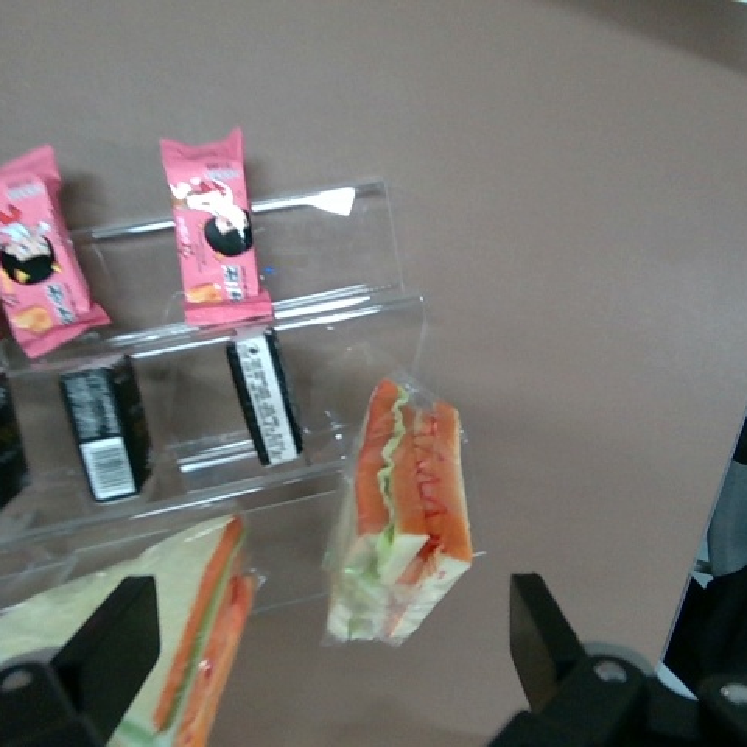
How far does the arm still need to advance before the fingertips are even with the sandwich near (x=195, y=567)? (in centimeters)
It's 13.0cm.
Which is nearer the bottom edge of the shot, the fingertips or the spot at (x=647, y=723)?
The spot at (x=647, y=723) is nearer the bottom of the shot than the fingertips.
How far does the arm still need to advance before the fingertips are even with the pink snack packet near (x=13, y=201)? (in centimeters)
It's 22.8cm.
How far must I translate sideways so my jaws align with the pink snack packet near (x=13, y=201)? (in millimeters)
Roughly 215mm to the left for the pink snack packet near (x=13, y=201).
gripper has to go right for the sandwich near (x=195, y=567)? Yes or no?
No.
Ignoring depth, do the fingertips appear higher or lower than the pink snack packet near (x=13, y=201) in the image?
The fingertips are lower in the image.
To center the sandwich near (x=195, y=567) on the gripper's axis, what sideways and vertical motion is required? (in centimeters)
The sideways and vertical offset from the gripper's axis to the sandwich near (x=195, y=567) is 8.0cm to the left and 5.8cm down.
